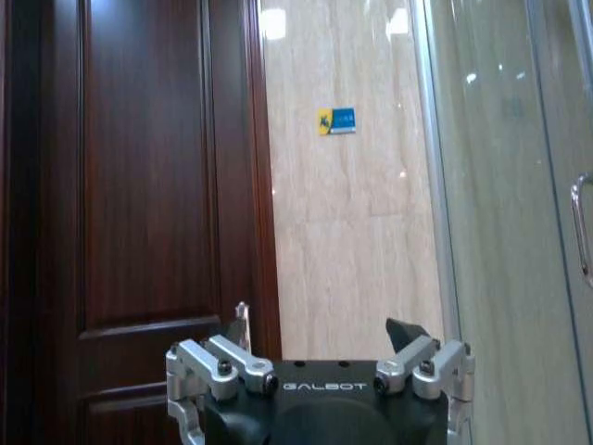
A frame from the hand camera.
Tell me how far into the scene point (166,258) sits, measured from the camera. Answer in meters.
Depth: 0.990 m.

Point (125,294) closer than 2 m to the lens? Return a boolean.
True

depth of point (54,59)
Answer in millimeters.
About 1026 mm from the camera.

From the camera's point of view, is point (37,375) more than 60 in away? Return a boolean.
False

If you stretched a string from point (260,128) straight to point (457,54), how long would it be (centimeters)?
I get 61.7 cm.

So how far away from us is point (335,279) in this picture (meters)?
I'd estimate 0.925 m.

